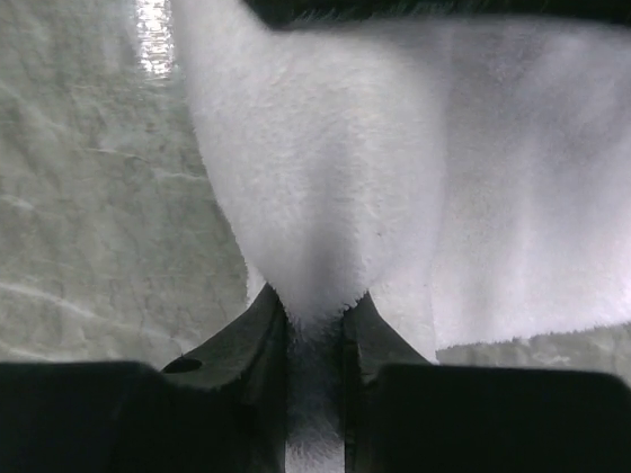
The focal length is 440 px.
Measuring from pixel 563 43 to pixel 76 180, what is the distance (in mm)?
198

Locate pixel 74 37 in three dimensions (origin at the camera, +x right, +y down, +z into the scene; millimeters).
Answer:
(-86, -71, 160)

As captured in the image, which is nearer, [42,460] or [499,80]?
[42,460]

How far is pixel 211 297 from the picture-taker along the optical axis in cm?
19.2

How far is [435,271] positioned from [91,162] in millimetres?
145

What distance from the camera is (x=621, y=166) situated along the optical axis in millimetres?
179

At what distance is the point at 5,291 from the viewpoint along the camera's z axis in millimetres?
186

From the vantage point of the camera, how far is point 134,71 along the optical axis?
164 millimetres

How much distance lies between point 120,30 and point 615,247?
0.222 meters

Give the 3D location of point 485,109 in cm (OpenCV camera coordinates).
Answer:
(6.7, -5.0, 17.1)

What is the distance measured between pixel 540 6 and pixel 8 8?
0.563 ft

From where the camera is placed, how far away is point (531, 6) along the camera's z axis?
0.081 metres

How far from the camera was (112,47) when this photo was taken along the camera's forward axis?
162 millimetres

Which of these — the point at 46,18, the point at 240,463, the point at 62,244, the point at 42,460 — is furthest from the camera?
the point at 62,244

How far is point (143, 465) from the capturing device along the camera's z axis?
0.035 m

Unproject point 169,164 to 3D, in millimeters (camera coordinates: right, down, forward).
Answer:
(-57, -28, 175)

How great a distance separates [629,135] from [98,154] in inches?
8.37

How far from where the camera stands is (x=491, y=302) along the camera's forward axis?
0.197 metres

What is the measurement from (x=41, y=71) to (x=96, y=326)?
10.3 cm

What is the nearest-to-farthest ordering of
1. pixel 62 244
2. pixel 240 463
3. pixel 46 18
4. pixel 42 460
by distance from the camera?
pixel 42 460
pixel 240 463
pixel 46 18
pixel 62 244

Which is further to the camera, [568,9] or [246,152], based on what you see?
[246,152]

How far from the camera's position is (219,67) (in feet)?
0.390

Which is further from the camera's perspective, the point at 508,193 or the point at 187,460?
the point at 508,193
